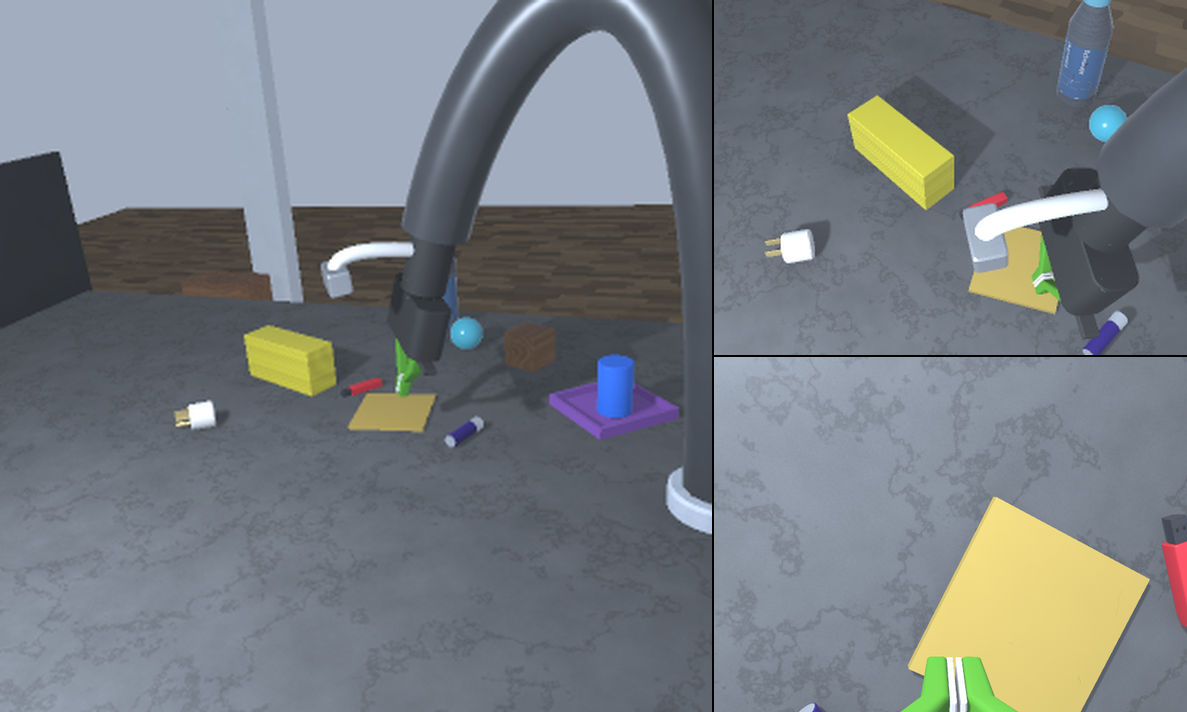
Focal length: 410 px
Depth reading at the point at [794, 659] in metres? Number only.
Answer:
0.174
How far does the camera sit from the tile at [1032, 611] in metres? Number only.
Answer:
0.189
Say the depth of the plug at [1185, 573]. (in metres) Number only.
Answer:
0.196
